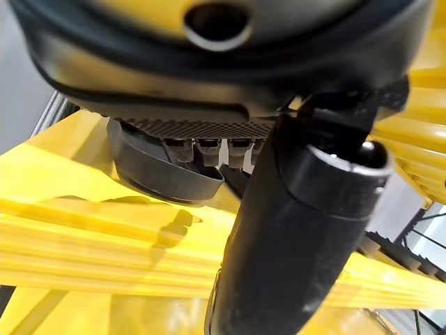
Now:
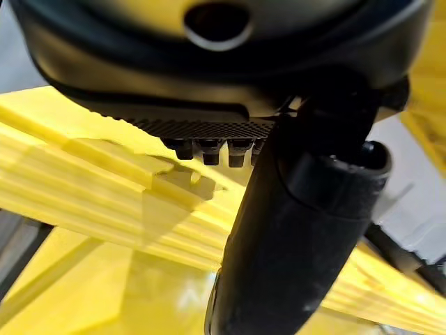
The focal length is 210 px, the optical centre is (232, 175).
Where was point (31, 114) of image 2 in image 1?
[12, 193]
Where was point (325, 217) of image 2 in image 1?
on the gripper
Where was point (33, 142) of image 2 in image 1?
[20, 221]
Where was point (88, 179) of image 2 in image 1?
[77, 244]
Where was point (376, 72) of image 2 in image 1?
on the gripper
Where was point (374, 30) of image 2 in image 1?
on the gripper
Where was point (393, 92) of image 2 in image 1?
on the gripper
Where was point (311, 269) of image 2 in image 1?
on the gripper
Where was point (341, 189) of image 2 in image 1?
on the gripper
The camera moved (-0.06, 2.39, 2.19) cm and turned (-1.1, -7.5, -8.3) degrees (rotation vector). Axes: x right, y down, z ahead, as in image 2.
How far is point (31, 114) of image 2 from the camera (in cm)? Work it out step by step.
Same point in image 1: (12, 193)
Lens distortion: small
With the camera's turn undone = (12, 193) rotated by (1.1, 7.5, 8.3) degrees = (63, 161)
Parallax in y = 161 - 114 = 47 px
Pixels from centre = 161 - 175 = -14 px
Depth = (focal length * move down - pixels from centre * move ahead) / parallax = (210 * 2.39 - (-14) * 2.19) / 47 = (501.9 - (-30.66)) / 47 = 532.56 / 47 = 11.3 cm
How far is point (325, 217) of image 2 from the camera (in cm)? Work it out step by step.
Same point in image 1: it moves with the camera, so can't triangulate
Estimated depth: about 5.9 cm
